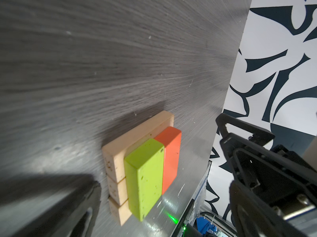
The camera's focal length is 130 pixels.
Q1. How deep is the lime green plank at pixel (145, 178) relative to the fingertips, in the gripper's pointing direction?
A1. 0.005 m

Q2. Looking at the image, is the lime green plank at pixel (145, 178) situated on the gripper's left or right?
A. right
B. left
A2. B

